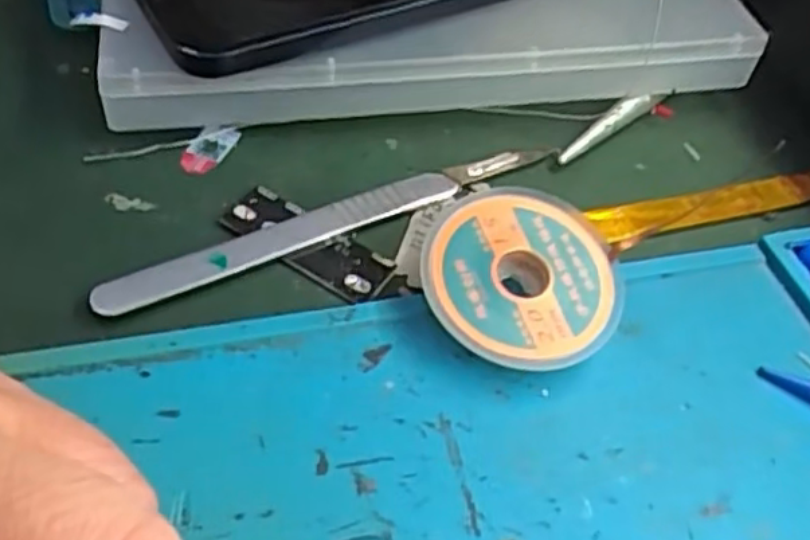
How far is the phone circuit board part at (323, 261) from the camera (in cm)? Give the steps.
Edge pixels: (237, 200), (382, 286)
True size ~ 4.2 cm
Apparent size = sqrt((382 - 237)**2 + (286 - 200)**2) = 169 px
Focal length ~ 850 px
Depth = focal length * true size / apparent size = 850 * 4.2 / 169 = 21.1 cm
